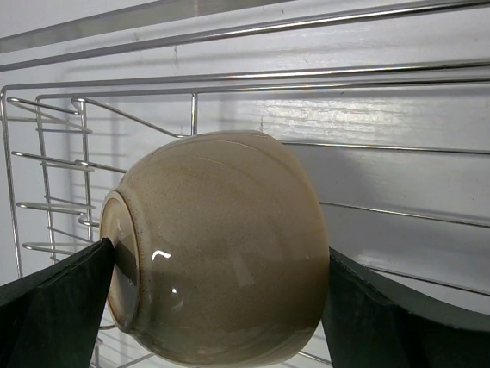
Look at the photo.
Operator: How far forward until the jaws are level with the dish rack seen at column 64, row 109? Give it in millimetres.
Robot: About 182 millimetres, forward only.
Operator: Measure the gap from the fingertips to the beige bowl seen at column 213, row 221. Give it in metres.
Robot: It measures 0.037 metres.
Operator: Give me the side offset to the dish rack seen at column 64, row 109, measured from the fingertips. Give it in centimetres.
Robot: That's 14.5 centimetres left.
